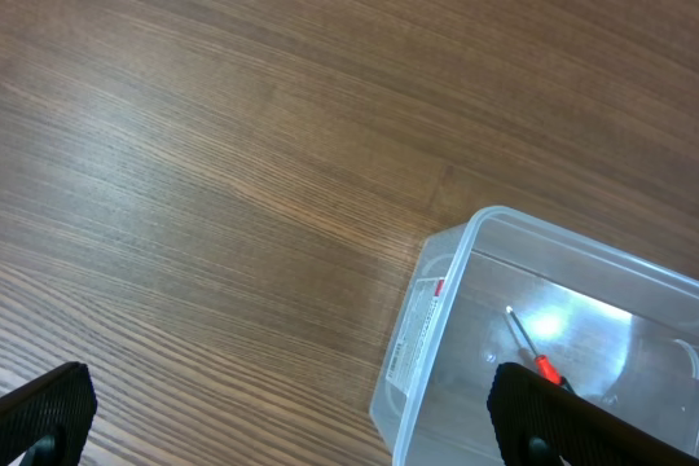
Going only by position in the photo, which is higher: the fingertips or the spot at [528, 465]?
The fingertips
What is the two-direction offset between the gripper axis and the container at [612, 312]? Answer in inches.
Right: 11.1 in, down: 6.1 in
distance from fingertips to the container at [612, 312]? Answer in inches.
About 15.6 in
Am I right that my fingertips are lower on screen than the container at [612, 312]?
Yes
